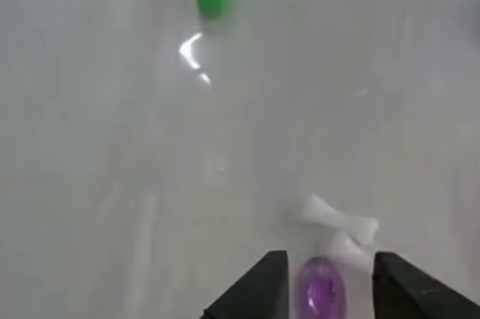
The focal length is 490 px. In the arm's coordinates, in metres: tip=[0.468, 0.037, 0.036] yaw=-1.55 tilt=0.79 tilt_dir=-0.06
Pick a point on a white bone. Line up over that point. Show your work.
White bone: pixel (317, 214)
Where the gripper would land: (324, 309)
Error right in the picture ≈ -0.001 m
Error up in the picture ≈ 0.029 m
Picture right, in the arm's axes = (cos(yaw), sin(yaw)) = (cos(-1.55), sin(-1.55)) = (0.021, -1.000)
Picture up, in the arm's axes = (-sin(yaw), cos(yaw)) = (1.000, 0.021)
Move = error right × picture right + error up × picture up = -0.001 × (0.021, -1.000) + 0.029 × (1.000, 0.021) = (0.029, 0.002) m
Goal = tip + move = (0.468, 0.037) + (0.029, 0.002) = (0.497, 0.039) m
Distance to move = √(0.029² + 0.002²) = 0.029 m
Lined up to begin with (within 0.02 m)? 0.029 ≥ 0.02, so no
